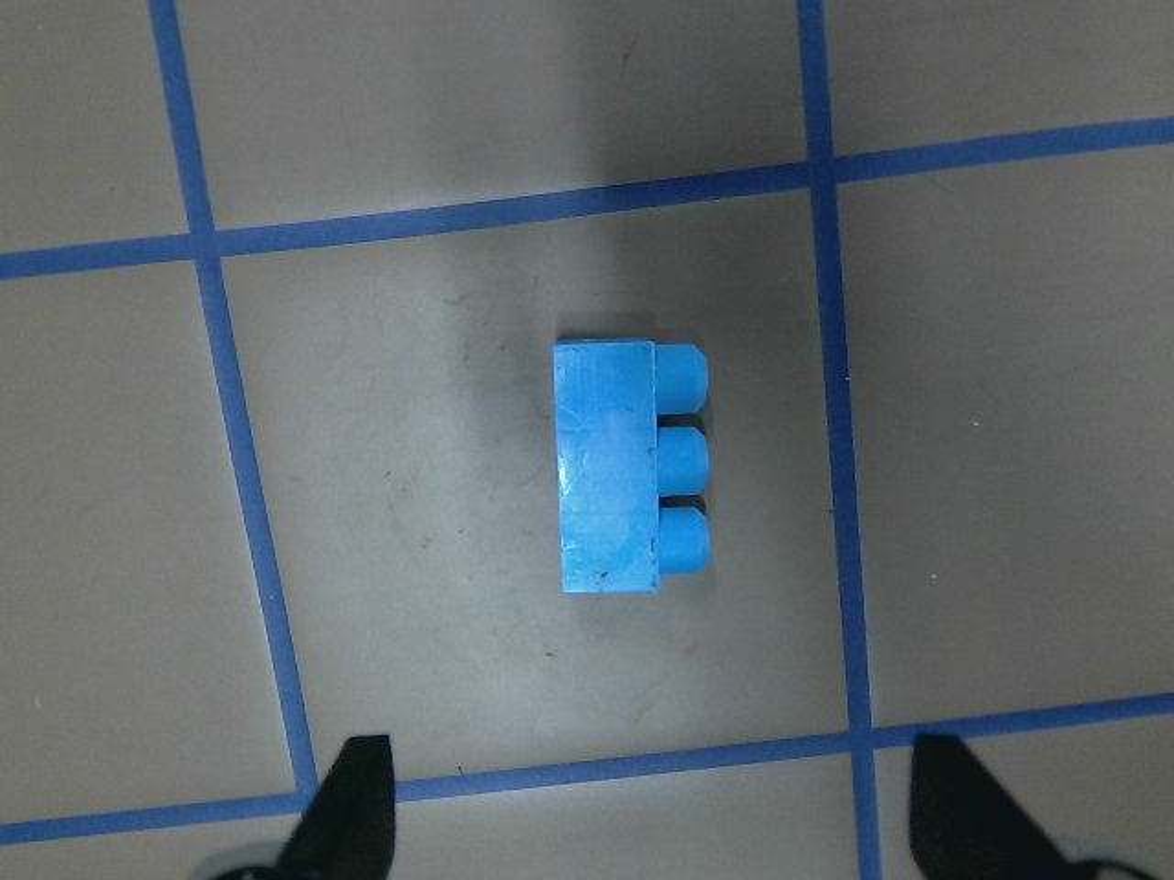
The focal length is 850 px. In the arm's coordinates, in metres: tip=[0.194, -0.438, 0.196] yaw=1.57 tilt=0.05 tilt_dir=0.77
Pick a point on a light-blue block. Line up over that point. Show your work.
Light-blue block: at (620, 462)
Going straight down, the gripper lands at: (613, 534)
Offset right in the image ≈ 0.003 m
Offset up in the image ≈ 0.027 m
Image right, in the arm's axes = (cos(yaw), sin(yaw)) = (cos(1.57), sin(1.57)) = (0.001, 1.000)
Image up, in the arm's axes = (-sin(yaw), cos(yaw)) = (-1.000, 0.001)
Move = offset right × image right + offset up × image up = 0.003 × (0.001, 1.000) + 0.027 × (-1.000, 0.001) = (-0.027, 0.003) m
New position = tip + move = (0.194, -0.438) + (-0.027, 0.003) = (0.167, -0.435) m
Distance to move = √((-0.027)² + 0.003²) = 0.027 m
Lined up already (within 0.02 m)? 0.027 ≥ 0.02, so no
